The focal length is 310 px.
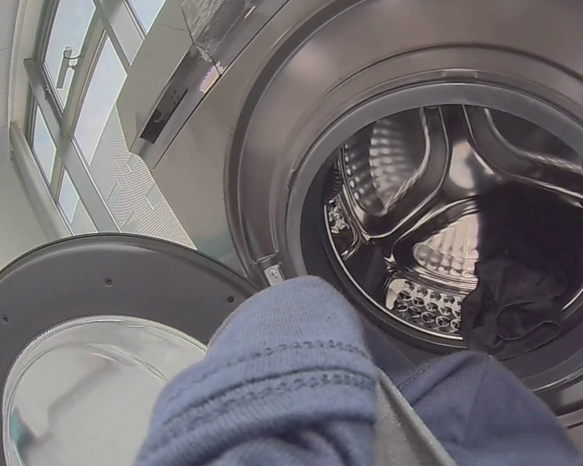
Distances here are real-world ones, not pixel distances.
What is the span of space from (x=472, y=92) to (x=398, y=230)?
0.43 m

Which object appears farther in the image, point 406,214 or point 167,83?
point 406,214

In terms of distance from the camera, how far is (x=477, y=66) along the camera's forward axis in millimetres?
152

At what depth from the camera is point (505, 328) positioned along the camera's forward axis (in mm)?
290

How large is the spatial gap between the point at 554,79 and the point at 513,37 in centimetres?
3.6

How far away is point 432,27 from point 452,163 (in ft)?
1.07

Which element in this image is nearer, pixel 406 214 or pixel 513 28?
pixel 513 28

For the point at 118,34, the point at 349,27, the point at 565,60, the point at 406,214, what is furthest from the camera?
the point at 118,34

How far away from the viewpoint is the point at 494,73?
147mm

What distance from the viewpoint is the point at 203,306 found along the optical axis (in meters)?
0.32

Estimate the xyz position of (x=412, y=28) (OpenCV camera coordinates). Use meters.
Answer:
(0.075, -0.130, 0.162)

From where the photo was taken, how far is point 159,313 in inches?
12.12

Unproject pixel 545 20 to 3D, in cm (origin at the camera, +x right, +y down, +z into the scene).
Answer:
(14.1, -11.9, 11.4)

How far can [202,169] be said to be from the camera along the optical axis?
0.33 m

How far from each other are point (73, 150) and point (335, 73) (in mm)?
2817

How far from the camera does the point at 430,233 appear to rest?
53.2 cm

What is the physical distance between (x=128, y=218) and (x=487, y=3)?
2.42 m

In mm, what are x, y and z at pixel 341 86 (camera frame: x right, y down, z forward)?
(35, -108, 211)

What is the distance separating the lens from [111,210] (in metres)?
2.30

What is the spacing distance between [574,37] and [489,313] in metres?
0.30

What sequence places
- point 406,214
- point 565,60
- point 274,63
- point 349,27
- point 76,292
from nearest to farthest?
point 565,60
point 349,27
point 274,63
point 76,292
point 406,214

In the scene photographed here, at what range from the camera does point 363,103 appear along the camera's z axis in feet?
0.67

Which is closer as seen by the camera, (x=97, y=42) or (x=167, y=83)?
(x=167, y=83)
